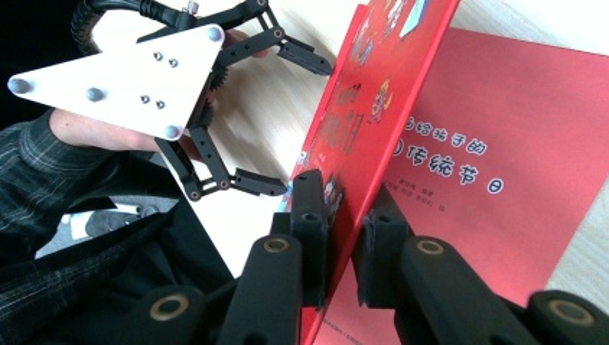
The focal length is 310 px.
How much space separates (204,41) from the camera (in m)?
0.16

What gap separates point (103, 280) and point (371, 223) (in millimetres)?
391

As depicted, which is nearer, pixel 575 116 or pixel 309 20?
pixel 575 116

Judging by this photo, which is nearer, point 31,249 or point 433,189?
point 433,189

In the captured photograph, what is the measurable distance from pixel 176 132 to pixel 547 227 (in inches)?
8.43

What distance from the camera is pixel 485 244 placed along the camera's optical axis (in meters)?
0.19

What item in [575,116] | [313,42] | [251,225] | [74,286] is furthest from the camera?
[74,286]

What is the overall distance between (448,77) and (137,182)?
0.45 m

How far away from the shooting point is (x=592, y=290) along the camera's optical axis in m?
0.17

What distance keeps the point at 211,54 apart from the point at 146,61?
3.1cm

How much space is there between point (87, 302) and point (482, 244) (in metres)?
0.40

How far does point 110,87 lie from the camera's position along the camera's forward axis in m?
0.15

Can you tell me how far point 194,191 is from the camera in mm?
224

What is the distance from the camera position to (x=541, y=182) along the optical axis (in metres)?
0.18

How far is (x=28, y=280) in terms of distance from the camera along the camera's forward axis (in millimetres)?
312

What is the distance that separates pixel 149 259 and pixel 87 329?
0.09m

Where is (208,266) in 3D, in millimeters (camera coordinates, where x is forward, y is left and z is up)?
(383, 117, -115)

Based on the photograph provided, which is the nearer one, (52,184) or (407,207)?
(407,207)

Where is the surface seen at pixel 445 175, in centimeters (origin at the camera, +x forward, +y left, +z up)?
(20.4, -9.2, -0.2)

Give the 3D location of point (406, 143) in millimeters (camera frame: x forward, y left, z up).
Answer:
(214, -69, 20)

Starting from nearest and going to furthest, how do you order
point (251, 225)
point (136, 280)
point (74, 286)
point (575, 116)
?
point (575, 116)
point (251, 225)
point (74, 286)
point (136, 280)

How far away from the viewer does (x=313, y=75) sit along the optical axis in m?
0.25

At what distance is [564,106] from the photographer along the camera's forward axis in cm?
17.6
